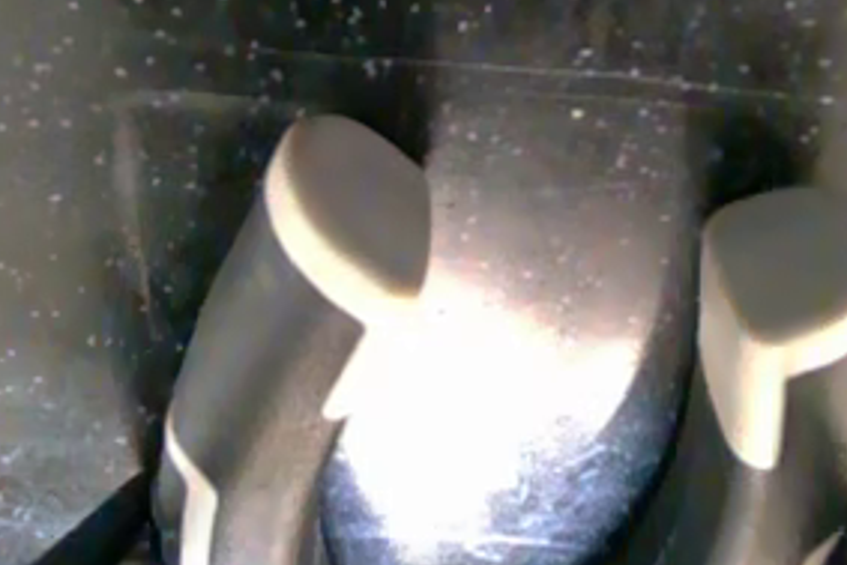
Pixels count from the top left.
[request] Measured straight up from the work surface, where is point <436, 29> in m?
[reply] 0.00
